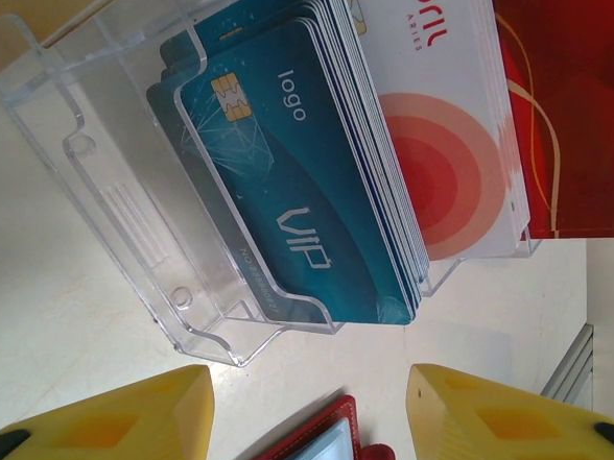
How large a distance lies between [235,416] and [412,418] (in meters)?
0.103

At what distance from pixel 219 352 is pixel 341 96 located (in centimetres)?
11.4

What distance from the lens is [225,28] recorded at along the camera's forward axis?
97 millimetres

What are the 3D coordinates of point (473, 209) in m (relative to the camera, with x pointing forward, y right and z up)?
(0.113, 0.046, 0.006)

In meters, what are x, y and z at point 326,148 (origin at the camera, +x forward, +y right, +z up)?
(0.099, 0.005, 0.020)

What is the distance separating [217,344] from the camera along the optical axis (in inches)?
6.39

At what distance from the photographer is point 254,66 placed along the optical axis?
0.313 feet

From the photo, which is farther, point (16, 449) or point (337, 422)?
point (337, 422)

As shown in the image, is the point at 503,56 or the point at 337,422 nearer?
the point at 503,56

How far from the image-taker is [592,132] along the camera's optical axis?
4.08 inches

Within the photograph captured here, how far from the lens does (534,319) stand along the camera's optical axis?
427mm

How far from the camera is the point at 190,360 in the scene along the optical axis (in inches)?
6.10

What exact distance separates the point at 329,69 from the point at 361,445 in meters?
0.216

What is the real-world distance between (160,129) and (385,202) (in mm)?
68

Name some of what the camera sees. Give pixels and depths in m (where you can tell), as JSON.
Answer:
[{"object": "credit cards", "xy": [313, 191], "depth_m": 0.108}, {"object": "clear rack", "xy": [126, 191]}]

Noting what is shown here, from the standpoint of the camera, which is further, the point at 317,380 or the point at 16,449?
the point at 317,380

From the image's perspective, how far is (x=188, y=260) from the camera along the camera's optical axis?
5.97 inches

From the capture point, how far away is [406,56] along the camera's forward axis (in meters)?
0.098
